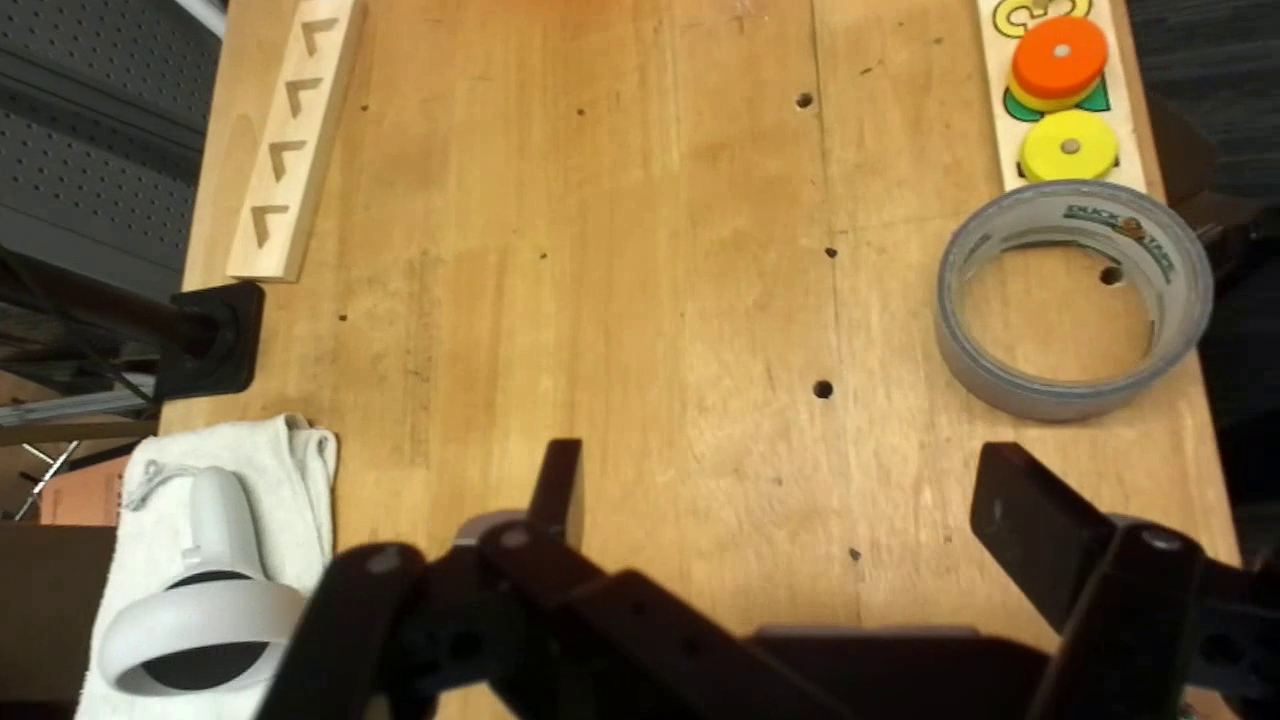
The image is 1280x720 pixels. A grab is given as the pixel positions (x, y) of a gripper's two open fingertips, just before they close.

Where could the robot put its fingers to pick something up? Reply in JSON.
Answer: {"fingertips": [[922, 261], [994, 285]]}

